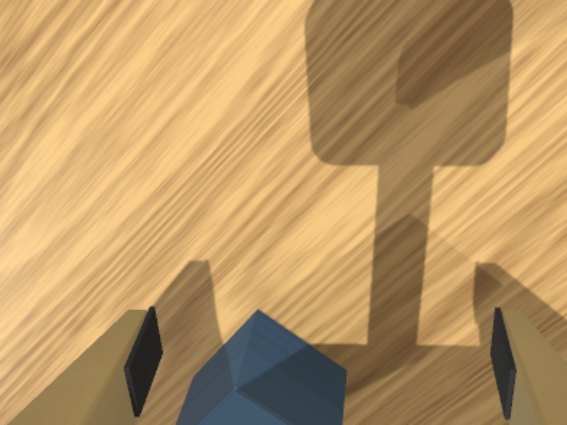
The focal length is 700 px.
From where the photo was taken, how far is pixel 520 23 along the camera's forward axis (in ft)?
0.549

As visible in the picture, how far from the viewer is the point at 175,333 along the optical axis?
0.747ft

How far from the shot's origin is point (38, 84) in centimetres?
19.3

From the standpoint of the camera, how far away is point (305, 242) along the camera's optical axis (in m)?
0.206

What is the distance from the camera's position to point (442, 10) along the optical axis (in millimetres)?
169

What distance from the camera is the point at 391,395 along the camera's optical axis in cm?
22.8

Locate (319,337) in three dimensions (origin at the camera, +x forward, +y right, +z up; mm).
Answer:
(221, 11, -39)

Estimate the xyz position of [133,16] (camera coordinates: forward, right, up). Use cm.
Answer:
(18.1, -3.8, 5.0)

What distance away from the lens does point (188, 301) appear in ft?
0.726

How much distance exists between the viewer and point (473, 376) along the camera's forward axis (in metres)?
0.221
